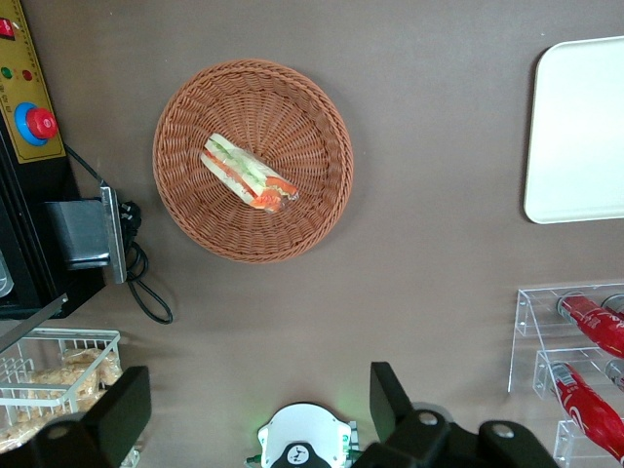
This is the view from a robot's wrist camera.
Want the tray located at (580, 132) closer to the image centre? Push it from which side, right or left?
Answer: Right
To hold on to the basket located at (196, 224) for as long as possible while panning, which way should the camera go, left or right?
Answer: Left
Could a hand that only just wraps around the sandwich located at (246, 175) manage to wrap around the basket located at (196, 224)?
Answer: No
For the tray located at (580, 132) to come late in a sideways sweep across the picture, which side should the sweep start on, left or right?
Answer: Left
Is it false that the sandwich located at (246, 175) is smaller than the basket located at (196, 224) in real life?
Answer: No
Laying a cloth over one half of the frame, right or left, which half leaves the part of the basket located at (196, 224) covered?
Answer: Left
